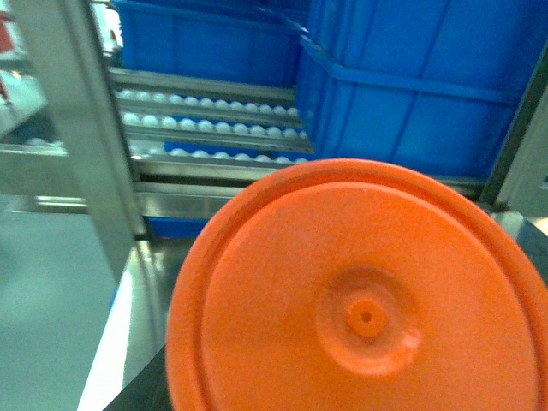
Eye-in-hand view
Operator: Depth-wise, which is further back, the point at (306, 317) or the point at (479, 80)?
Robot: The point at (479, 80)
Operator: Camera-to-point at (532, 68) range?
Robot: 531 millimetres
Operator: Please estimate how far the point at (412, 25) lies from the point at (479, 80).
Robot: 148 millimetres
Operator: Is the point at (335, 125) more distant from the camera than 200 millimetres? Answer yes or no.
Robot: Yes
